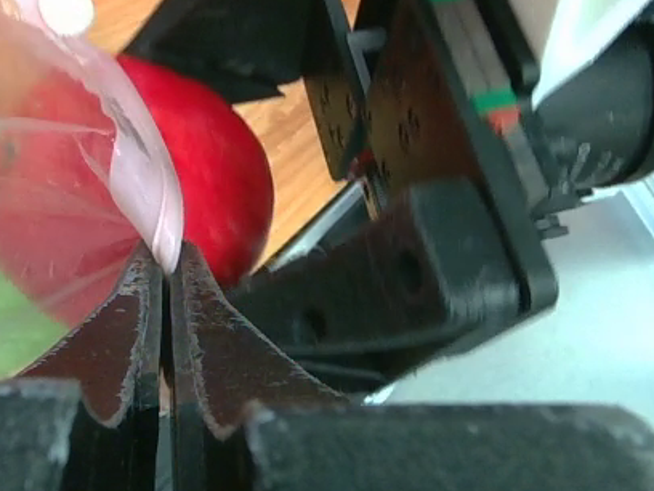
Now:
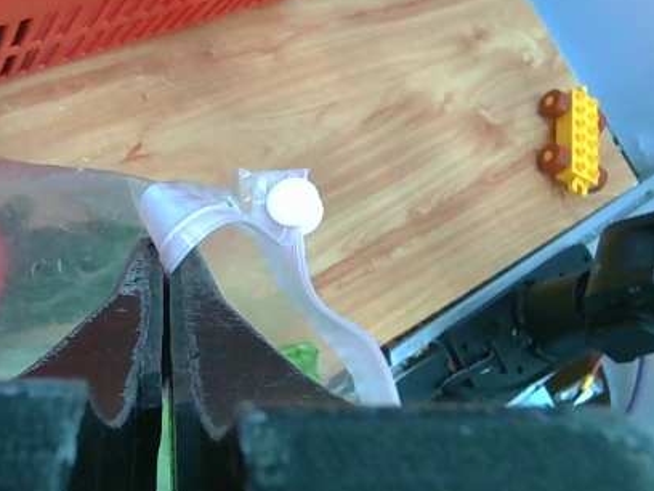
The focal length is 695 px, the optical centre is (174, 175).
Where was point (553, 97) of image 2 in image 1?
out of view
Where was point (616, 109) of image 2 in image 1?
out of view
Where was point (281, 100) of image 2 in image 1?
[108, 12]
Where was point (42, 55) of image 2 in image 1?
out of view
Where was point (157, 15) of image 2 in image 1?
out of view
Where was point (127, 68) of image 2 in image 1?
out of view
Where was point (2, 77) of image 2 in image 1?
out of view
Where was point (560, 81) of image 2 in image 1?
out of view
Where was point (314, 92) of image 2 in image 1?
out of view
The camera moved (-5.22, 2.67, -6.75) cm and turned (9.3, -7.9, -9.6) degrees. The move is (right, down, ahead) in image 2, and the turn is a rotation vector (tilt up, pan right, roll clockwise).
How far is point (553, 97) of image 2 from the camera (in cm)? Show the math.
In image 1: out of view, so can't triangulate
Estimated depth ≈ 67.3 cm
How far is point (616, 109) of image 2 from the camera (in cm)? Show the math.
In image 1: out of view, so can't triangulate
Estimated depth ≈ 76.7 cm
